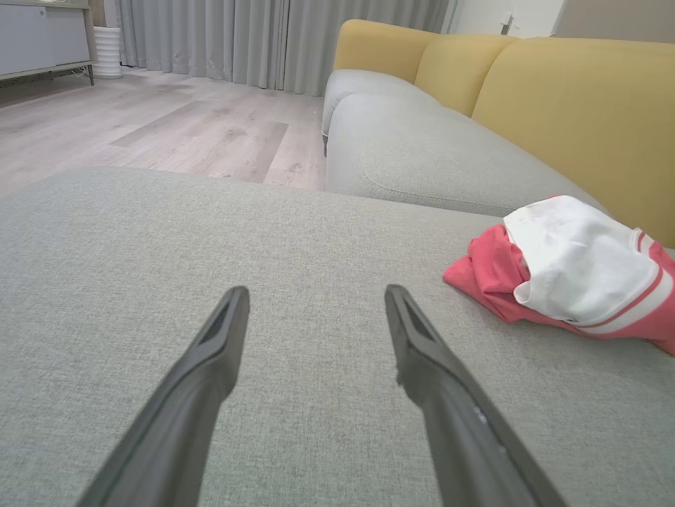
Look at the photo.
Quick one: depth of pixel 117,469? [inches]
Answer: 2.0 inches
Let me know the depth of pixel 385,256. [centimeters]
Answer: 32.1 centimeters
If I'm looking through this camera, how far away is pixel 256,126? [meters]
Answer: 2.124 meters
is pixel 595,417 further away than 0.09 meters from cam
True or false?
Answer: True
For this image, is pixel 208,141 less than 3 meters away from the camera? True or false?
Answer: True
